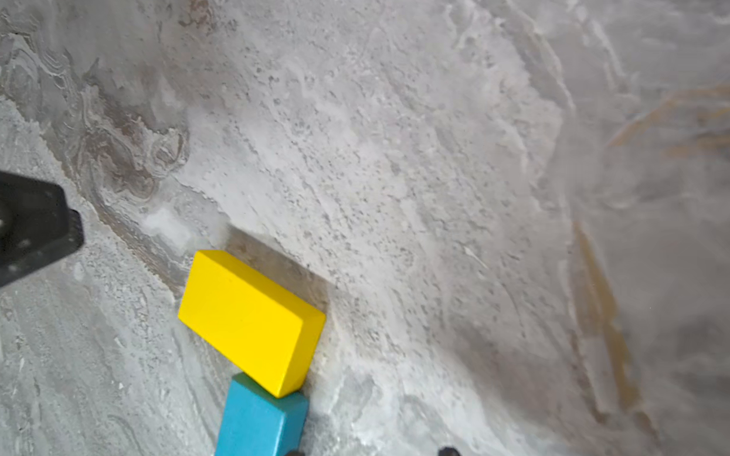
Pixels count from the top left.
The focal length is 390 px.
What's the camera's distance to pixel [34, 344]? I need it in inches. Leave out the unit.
9.9

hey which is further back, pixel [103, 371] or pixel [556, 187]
pixel [103, 371]

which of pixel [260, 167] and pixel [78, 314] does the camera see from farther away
pixel [78, 314]

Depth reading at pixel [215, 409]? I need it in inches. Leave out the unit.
6.9

